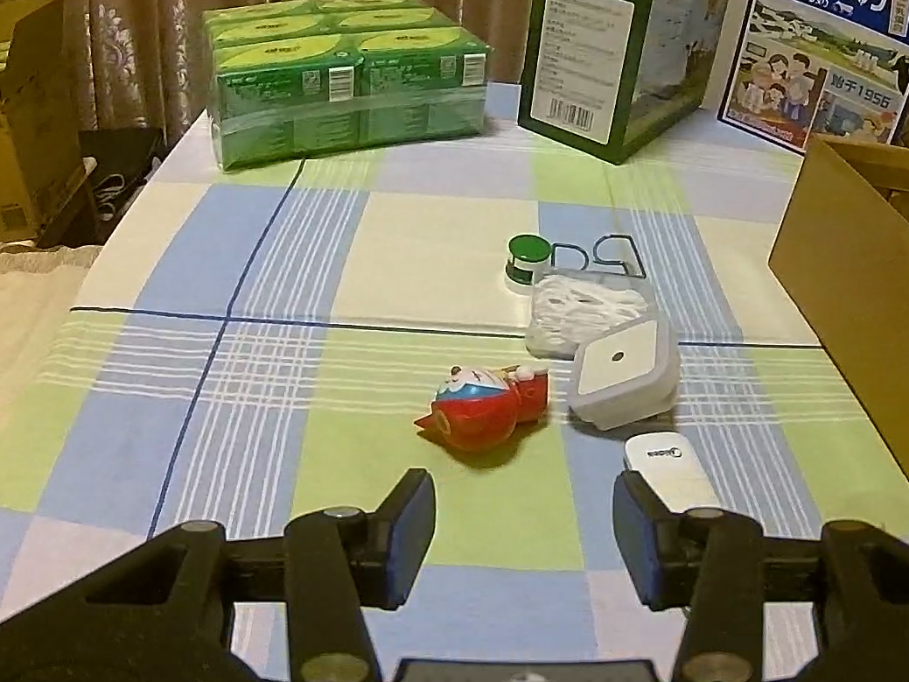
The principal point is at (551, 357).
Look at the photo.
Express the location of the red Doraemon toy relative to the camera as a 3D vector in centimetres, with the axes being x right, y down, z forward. (-2.5, 4.2, 32.5)
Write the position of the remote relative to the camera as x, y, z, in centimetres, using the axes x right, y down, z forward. (7.6, 7.4, 34.5)
